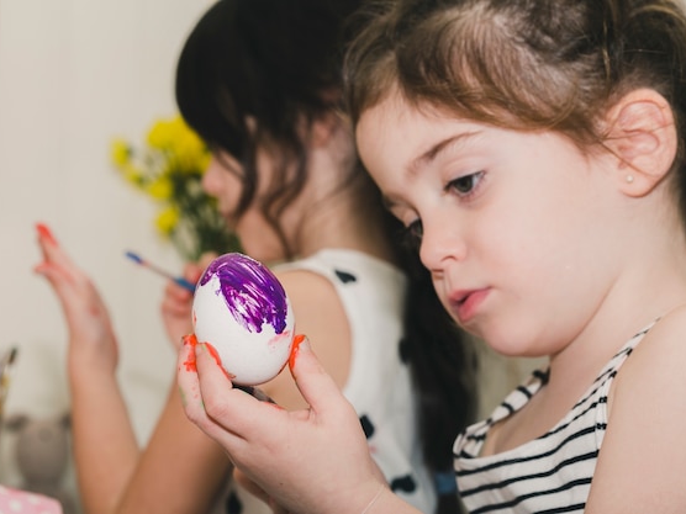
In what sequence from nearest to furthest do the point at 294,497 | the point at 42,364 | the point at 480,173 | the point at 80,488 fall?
the point at 294,497, the point at 480,173, the point at 80,488, the point at 42,364

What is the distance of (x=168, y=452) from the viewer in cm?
89

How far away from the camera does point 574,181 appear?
700 millimetres

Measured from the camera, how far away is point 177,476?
88 centimetres

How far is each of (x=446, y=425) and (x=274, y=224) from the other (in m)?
0.29

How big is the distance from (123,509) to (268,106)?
44 centimetres

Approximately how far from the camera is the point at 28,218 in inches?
60.1

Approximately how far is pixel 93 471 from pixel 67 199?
568mm

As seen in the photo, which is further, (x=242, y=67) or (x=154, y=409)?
(x=154, y=409)

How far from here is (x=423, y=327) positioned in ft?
3.41

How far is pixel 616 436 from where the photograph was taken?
1.94 ft

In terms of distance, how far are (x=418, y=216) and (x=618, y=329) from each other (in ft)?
0.57

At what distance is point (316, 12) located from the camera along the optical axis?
1.04 metres

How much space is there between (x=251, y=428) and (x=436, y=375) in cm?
51

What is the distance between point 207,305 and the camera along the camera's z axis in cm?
61

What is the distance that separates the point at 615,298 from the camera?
2.37ft

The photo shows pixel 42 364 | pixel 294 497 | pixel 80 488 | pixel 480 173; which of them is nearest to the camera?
pixel 294 497

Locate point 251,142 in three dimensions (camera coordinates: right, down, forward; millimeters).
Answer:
(-101, -127, 1058)

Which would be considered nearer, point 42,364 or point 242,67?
point 242,67

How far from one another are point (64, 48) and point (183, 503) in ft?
2.97

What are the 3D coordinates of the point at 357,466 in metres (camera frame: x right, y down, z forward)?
(0.01, 0.13, 0.59)

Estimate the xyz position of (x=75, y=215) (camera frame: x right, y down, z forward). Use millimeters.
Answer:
(-433, -68, 1548)
